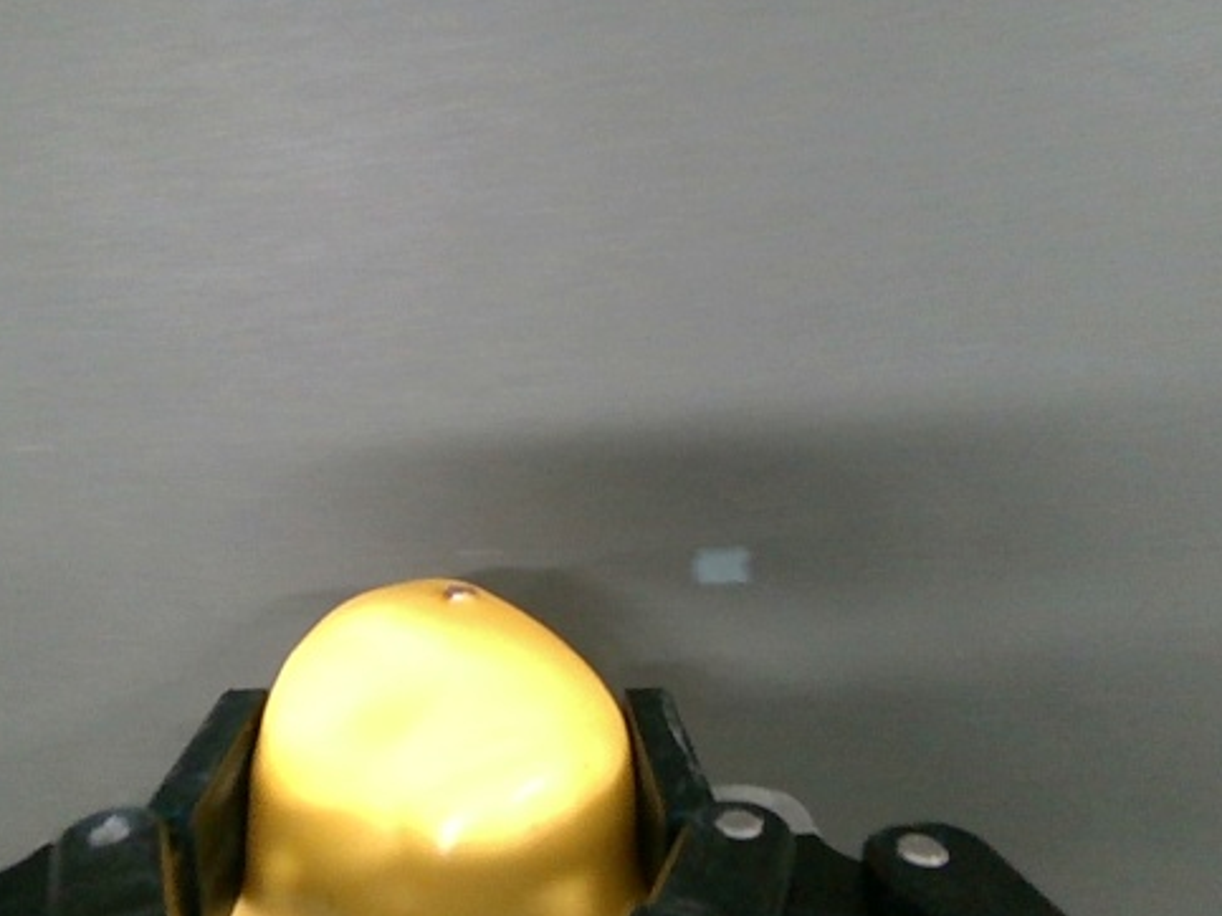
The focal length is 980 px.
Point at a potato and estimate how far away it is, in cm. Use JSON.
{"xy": [441, 765], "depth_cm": 13.3}
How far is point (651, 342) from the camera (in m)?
0.176
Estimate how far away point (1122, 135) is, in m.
0.173
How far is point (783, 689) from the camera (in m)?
0.180
